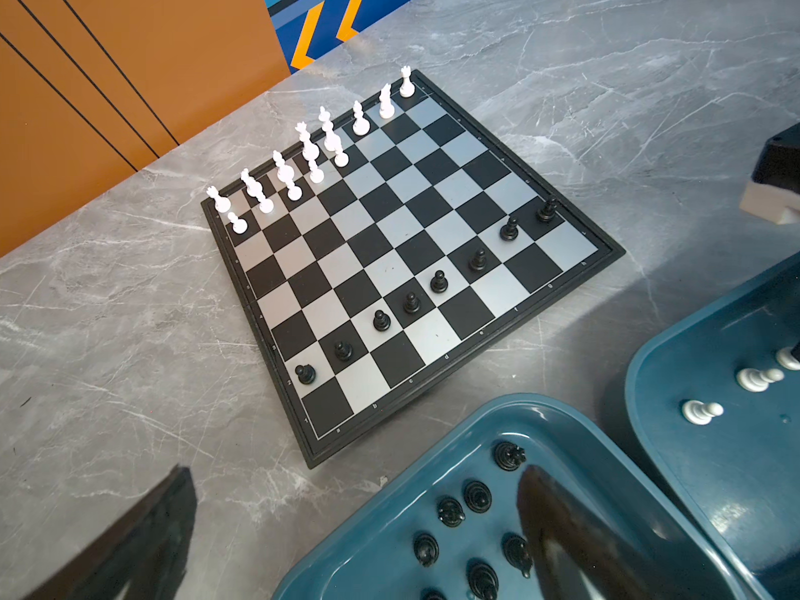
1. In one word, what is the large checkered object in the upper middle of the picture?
Chessboard
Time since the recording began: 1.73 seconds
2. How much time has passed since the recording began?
1.73 seconds have passed since the recording began.
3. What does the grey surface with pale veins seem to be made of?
It seems to be made of marble or a marble-look material.
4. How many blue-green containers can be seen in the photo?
Two containers
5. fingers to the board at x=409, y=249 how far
0.259 meters
